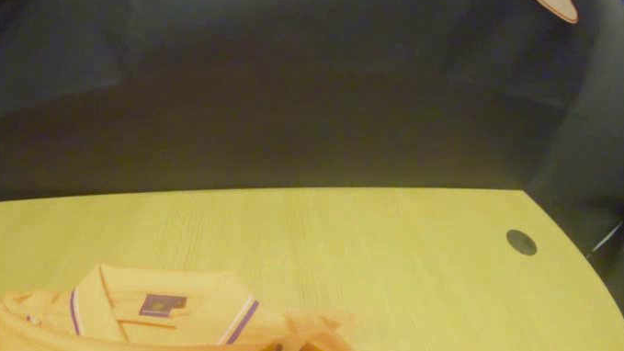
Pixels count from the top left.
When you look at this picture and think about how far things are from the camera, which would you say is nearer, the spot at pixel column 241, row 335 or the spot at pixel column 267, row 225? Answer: the spot at pixel column 241, row 335
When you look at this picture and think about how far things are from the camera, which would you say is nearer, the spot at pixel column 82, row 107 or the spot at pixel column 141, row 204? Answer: the spot at pixel column 82, row 107
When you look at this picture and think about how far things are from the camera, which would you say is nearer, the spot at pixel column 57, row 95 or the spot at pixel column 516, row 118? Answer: the spot at pixel column 57, row 95
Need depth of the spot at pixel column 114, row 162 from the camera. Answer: 310 mm
